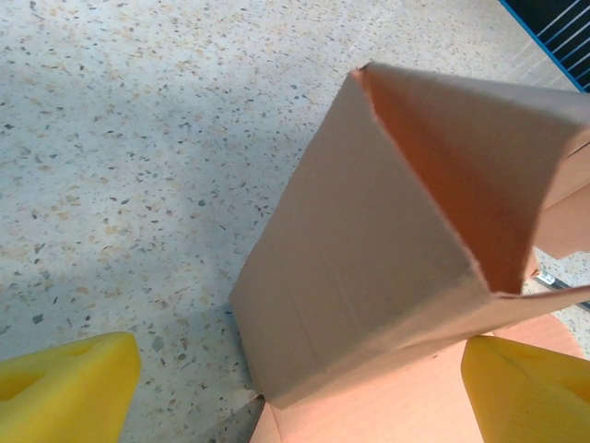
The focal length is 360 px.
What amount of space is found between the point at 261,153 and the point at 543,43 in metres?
0.617

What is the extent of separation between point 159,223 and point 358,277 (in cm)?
10.6

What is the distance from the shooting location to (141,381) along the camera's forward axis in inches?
4.80

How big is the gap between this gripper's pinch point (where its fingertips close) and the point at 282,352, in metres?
0.016

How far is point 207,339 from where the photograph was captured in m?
0.138

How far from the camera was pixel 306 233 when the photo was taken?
8.5 cm

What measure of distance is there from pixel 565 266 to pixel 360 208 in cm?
29.3

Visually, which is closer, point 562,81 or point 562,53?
point 562,81

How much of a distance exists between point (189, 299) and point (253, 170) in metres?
0.074

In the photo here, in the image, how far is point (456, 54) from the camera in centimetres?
37.4

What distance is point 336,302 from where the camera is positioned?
78 mm

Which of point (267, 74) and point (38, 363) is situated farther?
point (267, 74)

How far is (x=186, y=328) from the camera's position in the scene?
0.447 feet

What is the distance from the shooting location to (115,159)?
0.506 feet

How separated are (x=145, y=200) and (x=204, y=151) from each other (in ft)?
0.131

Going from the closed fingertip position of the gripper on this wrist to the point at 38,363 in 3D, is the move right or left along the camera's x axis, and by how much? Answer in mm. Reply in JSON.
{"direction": "left", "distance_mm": 54}

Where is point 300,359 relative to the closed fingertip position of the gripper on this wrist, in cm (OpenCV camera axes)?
(0.0, 0.4, 0.5)

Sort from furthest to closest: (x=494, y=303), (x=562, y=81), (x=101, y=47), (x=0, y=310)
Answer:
(x=562, y=81) → (x=101, y=47) → (x=0, y=310) → (x=494, y=303)

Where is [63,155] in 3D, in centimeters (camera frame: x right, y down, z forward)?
(-9.5, -2.7, 14.5)

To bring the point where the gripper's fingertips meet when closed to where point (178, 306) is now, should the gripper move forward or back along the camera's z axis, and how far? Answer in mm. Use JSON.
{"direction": "forward", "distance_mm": 46}

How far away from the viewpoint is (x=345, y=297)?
0.074m

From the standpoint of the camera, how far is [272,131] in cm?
20.3

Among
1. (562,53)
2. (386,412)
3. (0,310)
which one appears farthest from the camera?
(562,53)

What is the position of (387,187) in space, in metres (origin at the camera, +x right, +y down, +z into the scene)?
(0.016, -0.006, 0.061)

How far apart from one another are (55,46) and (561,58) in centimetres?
69.1

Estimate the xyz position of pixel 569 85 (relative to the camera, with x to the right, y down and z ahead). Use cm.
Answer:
(38.8, -19.2, 50.2)

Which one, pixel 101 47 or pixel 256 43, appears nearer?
pixel 101 47
